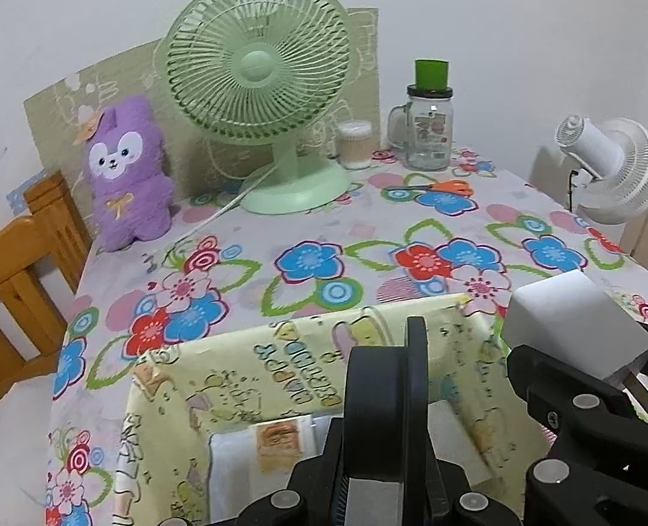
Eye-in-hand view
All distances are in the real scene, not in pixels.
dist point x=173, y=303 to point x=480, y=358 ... 12.7 inches.
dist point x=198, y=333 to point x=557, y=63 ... 36.8 inches.
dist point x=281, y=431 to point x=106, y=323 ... 11.1 inches.
